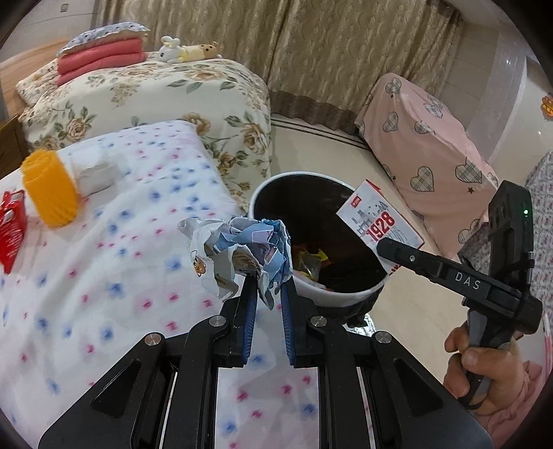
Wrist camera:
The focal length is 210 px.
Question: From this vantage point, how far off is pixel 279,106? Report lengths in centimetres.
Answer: I'd say 175.4cm.

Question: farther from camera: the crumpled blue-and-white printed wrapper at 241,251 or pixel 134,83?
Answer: Pixel 134,83 lies farther out.

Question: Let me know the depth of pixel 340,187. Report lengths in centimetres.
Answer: 32.2cm or so.

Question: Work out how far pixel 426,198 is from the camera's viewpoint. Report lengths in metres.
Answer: It's roughly 1.126m from the lens.

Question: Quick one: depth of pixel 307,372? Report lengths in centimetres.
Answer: Approximately 12.1cm.

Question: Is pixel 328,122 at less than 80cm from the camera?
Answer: no

